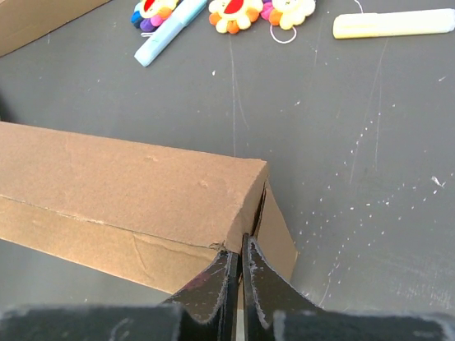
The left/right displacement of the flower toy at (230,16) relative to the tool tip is 1.8 cm to the left.
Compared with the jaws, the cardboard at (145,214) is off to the left.
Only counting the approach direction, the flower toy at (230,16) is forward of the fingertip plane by 33.2 cm.
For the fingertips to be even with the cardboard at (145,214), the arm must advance 1.0 cm.
